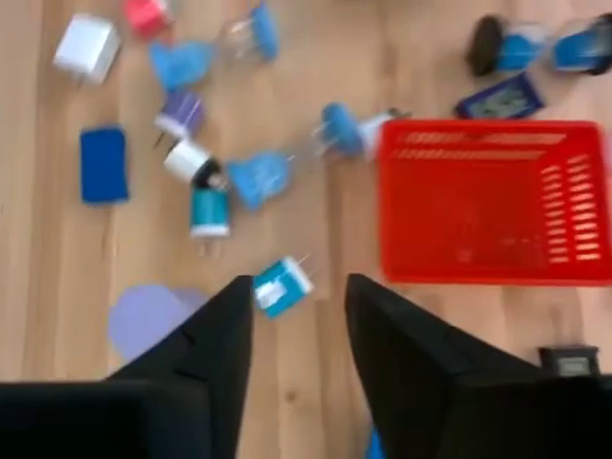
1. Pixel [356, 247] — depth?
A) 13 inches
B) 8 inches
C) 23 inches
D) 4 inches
A
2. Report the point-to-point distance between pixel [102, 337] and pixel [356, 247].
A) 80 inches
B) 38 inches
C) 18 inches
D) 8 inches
D
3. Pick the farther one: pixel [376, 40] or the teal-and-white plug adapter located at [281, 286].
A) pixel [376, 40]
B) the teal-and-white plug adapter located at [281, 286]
A
